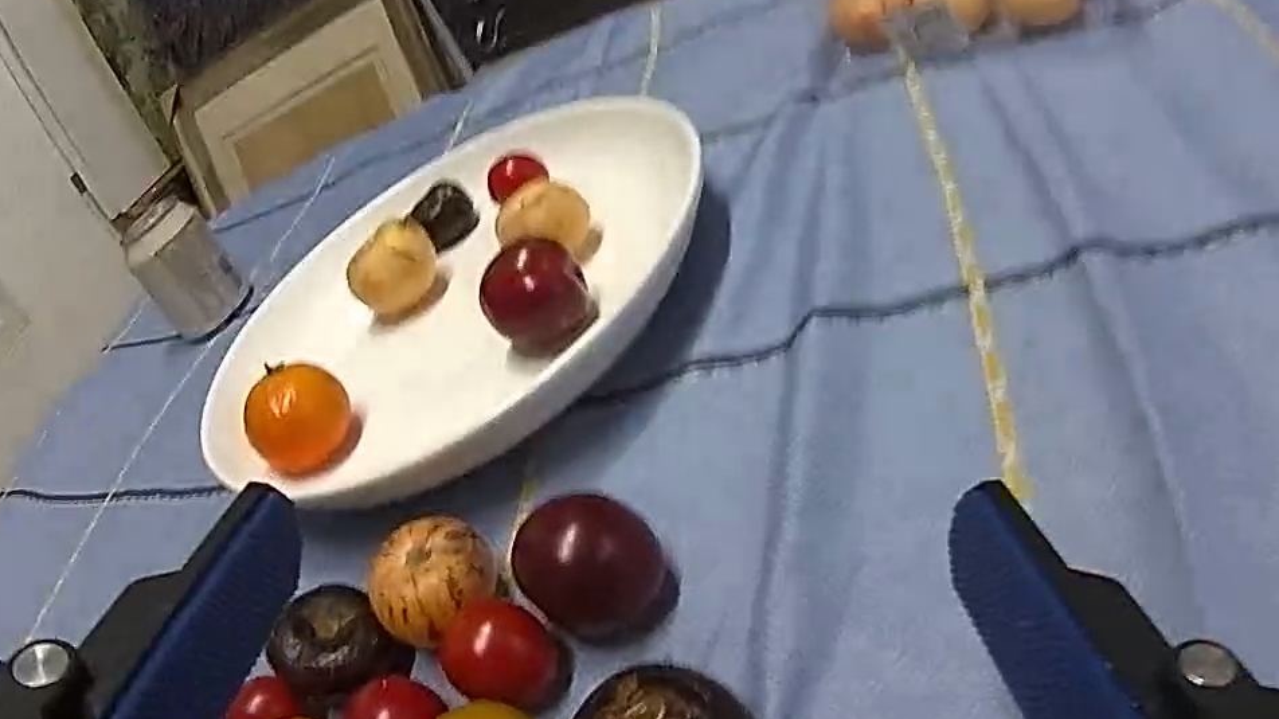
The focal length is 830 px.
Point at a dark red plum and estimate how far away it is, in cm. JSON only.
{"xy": [590, 565], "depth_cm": 19.6}
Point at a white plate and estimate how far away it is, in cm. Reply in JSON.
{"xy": [637, 309], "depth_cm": 27.5}
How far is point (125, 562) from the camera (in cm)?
34.9
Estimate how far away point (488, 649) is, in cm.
19.2
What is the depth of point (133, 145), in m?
1.52
